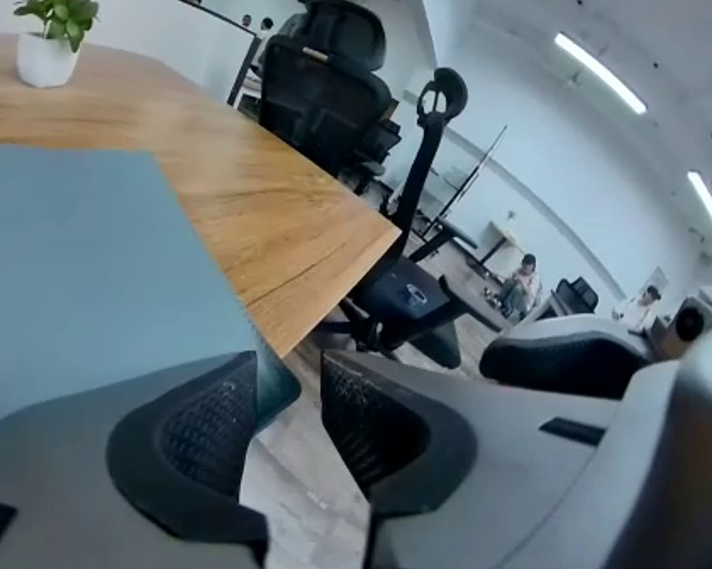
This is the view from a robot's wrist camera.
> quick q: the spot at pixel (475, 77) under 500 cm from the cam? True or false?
True
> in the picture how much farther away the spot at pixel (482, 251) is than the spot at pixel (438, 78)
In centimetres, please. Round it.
351
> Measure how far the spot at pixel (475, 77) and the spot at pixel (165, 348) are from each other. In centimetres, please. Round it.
465
